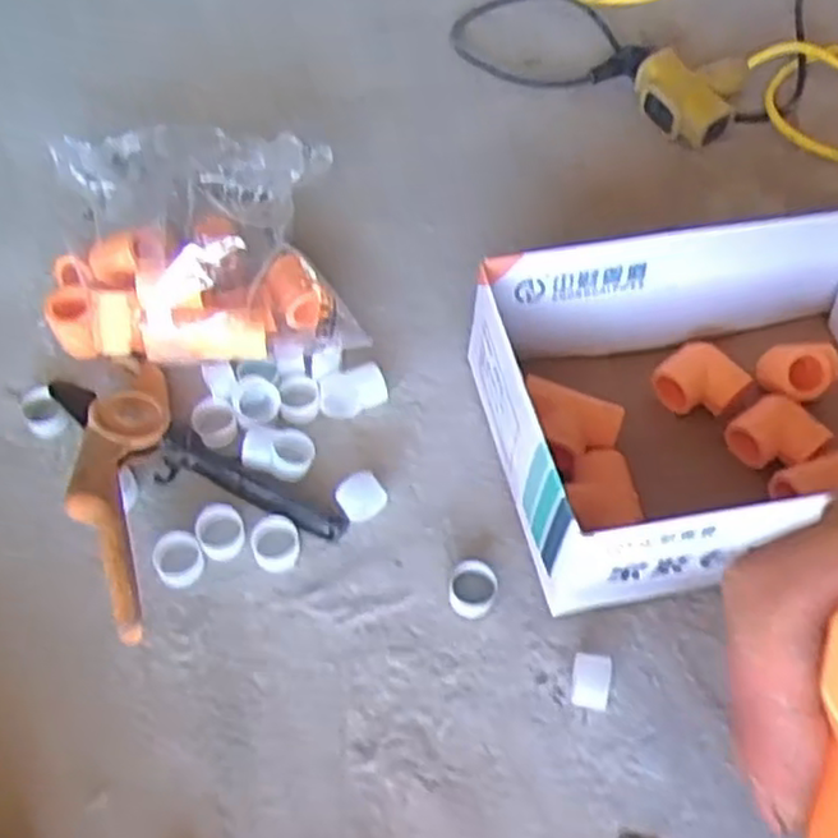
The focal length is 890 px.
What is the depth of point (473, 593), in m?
0.512
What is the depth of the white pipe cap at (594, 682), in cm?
49.2
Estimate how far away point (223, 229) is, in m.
0.539
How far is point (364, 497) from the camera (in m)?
0.533
